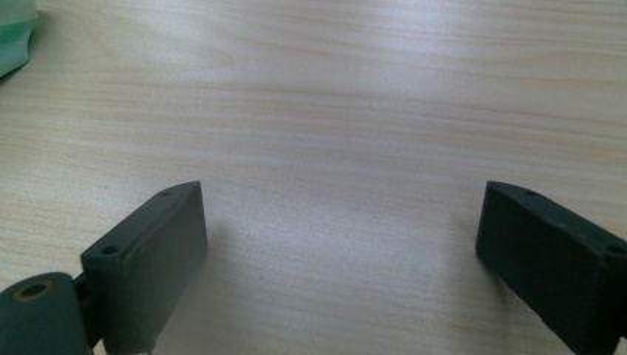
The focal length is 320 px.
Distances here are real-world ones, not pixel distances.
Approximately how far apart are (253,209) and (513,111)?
0.11 metres

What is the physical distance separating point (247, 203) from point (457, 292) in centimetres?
7.0

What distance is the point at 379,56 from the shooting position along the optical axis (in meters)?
0.14

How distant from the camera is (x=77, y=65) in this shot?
0.14 metres

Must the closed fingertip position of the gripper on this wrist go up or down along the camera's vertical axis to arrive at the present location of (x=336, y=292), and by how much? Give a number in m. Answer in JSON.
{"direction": "down", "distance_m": 0.027}

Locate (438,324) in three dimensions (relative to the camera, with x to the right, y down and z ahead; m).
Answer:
(0.035, 0.042, 0.090)

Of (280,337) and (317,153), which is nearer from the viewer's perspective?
(280,337)

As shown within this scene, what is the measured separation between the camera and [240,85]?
0.430ft

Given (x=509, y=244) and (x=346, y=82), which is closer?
(x=509, y=244)

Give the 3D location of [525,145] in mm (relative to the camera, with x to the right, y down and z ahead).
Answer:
(78, -11, 118)

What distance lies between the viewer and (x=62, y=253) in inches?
3.83

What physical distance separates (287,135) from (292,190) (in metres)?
0.02

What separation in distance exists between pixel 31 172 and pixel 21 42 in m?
0.07

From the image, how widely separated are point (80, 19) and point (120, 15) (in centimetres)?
1.8

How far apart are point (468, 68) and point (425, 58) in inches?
0.72

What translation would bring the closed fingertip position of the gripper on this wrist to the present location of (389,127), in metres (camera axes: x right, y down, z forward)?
(0.020, -0.025, 0.009)

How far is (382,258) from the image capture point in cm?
9.9

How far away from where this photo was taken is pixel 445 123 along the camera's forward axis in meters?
0.12

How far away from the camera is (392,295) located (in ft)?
0.31

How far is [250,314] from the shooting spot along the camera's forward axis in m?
0.09

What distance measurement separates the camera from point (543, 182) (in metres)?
0.11

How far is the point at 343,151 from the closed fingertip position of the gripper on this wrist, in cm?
1.6

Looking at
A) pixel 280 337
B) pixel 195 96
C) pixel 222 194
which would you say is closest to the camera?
pixel 280 337

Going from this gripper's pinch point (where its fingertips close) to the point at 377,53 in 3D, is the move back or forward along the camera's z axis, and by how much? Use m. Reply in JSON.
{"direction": "forward", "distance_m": 0.027}

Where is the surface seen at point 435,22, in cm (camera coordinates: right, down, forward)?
(5.7, -7.1, 14.8)

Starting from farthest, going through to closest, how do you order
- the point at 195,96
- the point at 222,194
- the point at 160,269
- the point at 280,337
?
the point at 195,96, the point at 222,194, the point at 280,337, the point at 160,269

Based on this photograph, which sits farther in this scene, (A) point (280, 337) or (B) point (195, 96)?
(B) point (195, 96)
